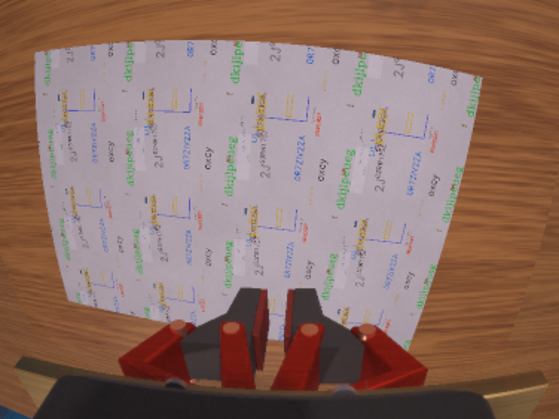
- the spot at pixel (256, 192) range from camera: 224 millimetres.
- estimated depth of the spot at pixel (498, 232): 215 millimetres.
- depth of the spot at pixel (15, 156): 235 millimetres.
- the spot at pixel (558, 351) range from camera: 250 millimetres.
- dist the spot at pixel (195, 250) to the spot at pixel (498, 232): 211 millimetres.
